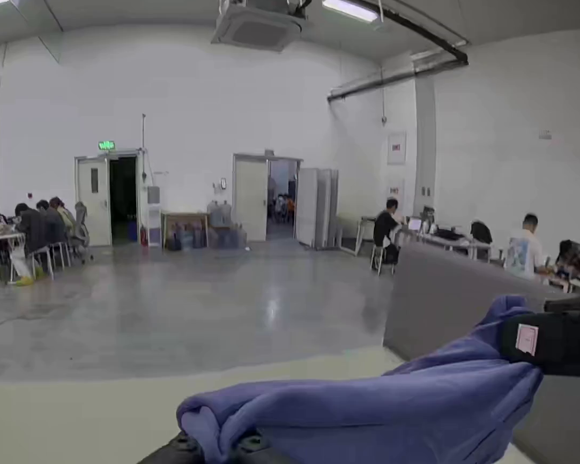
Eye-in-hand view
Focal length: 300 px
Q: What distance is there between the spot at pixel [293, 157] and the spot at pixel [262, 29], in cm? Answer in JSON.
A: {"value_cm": 424.4}
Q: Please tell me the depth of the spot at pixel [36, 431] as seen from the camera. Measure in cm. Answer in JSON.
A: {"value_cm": 52.0}
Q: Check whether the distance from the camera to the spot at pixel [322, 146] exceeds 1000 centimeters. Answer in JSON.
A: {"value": false}
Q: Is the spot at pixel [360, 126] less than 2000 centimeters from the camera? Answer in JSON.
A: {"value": true}
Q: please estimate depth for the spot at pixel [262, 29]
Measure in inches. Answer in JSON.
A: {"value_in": 134.0}
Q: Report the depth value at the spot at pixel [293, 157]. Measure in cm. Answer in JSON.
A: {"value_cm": 757.1}
